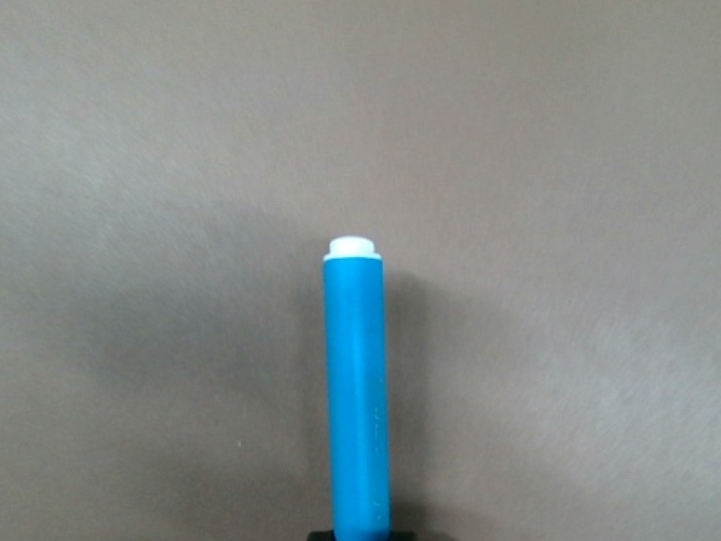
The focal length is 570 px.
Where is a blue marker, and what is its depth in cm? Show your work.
Pixel: (355, 308)
Opposite edges: (332, 473), (388, 471)
Apparent size = √((388 − 332)² + (473 − 471)²) = 56 px
True size ≈ 1.4 cm
Depth = focal length × true size ÷ apparent size = 570 × 1.4 ÷ 56 = 14.2 cm
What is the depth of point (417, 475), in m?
0.169
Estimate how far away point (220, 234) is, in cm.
17.4
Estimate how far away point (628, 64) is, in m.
0.165
